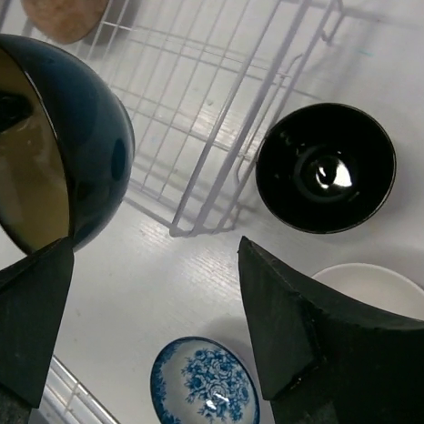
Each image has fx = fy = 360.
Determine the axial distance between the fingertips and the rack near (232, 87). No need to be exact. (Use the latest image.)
28 cm
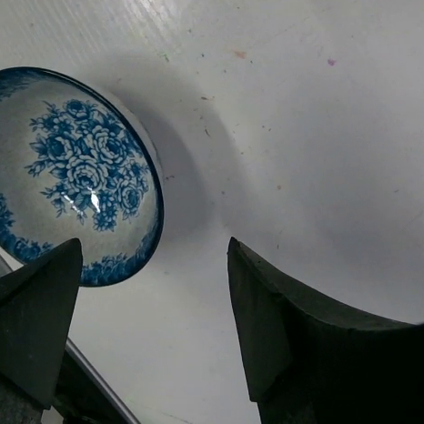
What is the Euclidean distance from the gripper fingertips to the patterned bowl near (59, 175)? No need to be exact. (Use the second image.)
10 cm
